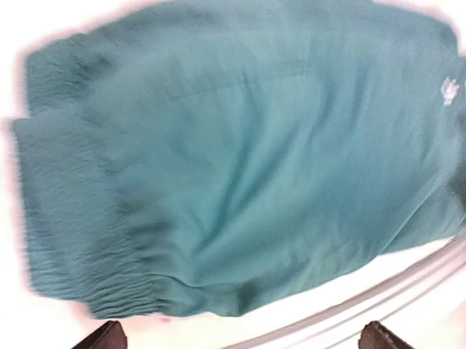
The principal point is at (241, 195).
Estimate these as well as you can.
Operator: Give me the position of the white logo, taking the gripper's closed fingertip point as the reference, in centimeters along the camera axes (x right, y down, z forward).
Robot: 28.9, -20.1, 21.3
